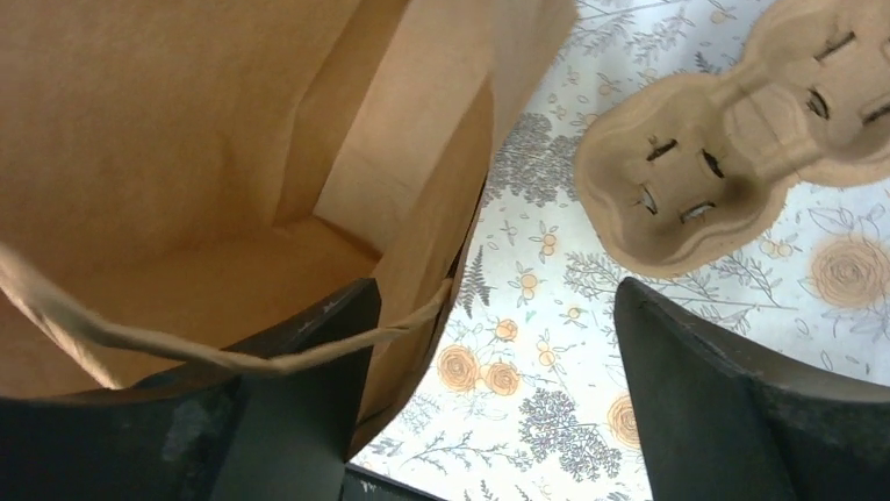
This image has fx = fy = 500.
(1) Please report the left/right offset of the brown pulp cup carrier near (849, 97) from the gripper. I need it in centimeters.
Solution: Estimate: 19.8cm to the right.
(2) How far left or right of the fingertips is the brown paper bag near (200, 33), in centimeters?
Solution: It's 15.7cm to the left.
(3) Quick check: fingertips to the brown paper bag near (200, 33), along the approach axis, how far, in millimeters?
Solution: 166mm.
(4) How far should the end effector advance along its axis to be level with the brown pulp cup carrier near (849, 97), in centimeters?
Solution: Still 15.3cm.
